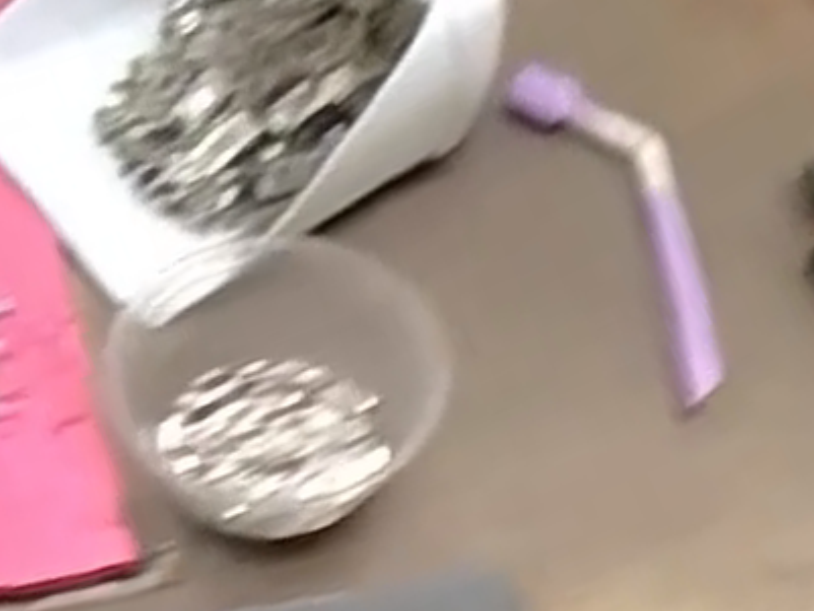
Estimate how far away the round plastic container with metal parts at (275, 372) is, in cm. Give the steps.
Edge pixels: (99, 378), (452, 378)
Actual size across the line of sight ≈ 12.0 cm
Size in pixels = 452 - 99 = 353 px
Focal length ≈ 1560 px
Depth = focal length · actual size / size in pixels = 1560 · 12.0 / 353 = 53.0 cm
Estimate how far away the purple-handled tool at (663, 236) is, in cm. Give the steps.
Edge pixels: (531, 63), (721, 384)
Actual size across the line of sight ≈ 14.0 cm
Size in pixels = √((721 - 531)² + (384 - 63)²) = 373 px
Depth = focal length · actual size / size in pixels = 1560 · 14.0 / 373 = 58.6 cm
